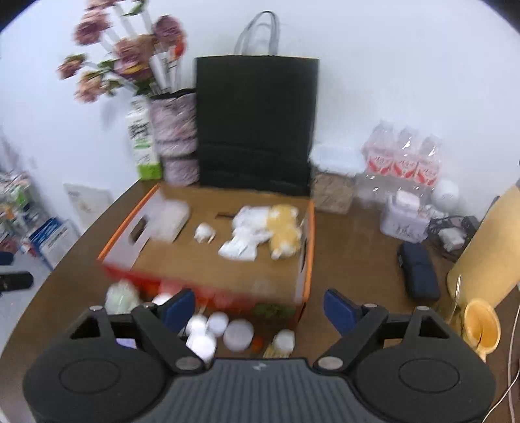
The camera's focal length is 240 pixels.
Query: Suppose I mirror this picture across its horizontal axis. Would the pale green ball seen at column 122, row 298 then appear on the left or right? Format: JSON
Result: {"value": "left"}
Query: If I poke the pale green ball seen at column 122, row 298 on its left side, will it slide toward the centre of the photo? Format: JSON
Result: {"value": "yes"}
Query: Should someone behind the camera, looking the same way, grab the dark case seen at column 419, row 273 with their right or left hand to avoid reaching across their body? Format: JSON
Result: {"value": "right"}
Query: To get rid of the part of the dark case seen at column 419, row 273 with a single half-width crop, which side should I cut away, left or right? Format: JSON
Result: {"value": "right"}
